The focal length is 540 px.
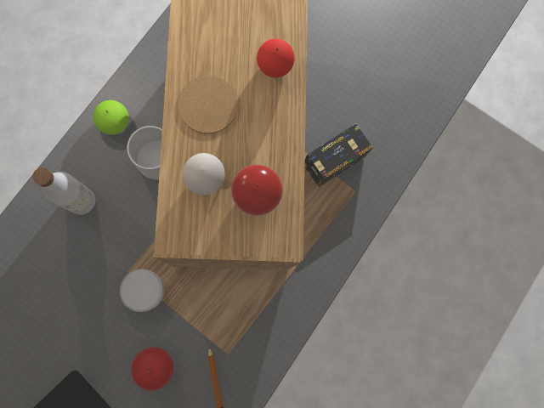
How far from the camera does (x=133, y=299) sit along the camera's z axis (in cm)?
107.2

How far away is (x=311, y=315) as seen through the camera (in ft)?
3.689

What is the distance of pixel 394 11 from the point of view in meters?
1.257

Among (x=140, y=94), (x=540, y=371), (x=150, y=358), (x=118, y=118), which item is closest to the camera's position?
(x=150, y=358)

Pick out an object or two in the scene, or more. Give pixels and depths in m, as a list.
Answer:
- ball [203,173]: 0.824 m
- bottle [65,190]: 0.977 m
- coaster [207,104]: 0.908 m
- mug [146,150]: 1.160 m

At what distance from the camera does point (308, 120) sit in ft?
3.931

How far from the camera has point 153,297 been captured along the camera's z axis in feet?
3.526

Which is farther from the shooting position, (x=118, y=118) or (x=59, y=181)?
(x=118, y=118)

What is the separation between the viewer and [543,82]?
200.5cm

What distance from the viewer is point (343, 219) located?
1.164 meters

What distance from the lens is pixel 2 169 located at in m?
1.829

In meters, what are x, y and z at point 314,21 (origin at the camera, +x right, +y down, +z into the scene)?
(0.099, -0.420, 1.240)

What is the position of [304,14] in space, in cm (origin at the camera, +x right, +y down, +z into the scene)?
(5.8, -33.6, 95.2)

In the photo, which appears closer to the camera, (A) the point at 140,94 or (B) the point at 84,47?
(A) the point at 140,94

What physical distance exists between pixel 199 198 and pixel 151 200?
0.969 feet

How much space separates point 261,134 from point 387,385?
1.198 m

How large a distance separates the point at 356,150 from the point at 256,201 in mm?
364

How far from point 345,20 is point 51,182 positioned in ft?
2.443
